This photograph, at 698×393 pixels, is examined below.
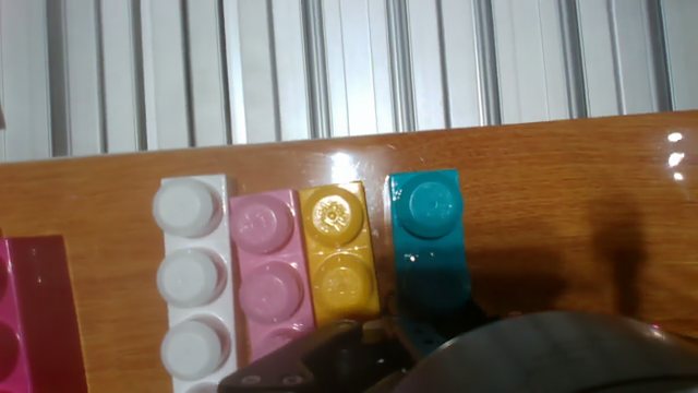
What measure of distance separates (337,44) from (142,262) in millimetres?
152

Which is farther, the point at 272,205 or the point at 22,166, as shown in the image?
the point at 22,166

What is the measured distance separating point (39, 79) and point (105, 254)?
3.94 inches

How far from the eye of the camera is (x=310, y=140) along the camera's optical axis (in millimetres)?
258

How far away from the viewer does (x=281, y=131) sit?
0.260 meters

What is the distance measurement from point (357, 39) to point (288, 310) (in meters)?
0.144

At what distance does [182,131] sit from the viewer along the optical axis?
26.1 cm

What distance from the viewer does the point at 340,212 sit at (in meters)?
0.219

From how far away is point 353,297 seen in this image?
0.217 m

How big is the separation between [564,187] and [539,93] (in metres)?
0.051

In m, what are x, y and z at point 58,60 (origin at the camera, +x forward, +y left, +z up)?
(0.262, 0.158, 0.073)

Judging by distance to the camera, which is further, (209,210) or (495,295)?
(495,295)

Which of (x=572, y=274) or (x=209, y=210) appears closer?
(x=209, y=210)

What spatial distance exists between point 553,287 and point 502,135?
82mm

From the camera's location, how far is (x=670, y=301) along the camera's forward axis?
25.1 centimetres

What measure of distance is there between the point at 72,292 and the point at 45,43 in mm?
132

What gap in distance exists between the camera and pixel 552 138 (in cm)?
25.6

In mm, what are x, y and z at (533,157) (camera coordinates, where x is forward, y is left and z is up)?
(256, -92, 21)

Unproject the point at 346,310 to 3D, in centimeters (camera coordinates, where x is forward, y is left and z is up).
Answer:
(22.1, 0.4, -5.0)

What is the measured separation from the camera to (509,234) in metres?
0.254

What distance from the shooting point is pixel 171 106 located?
0.262m
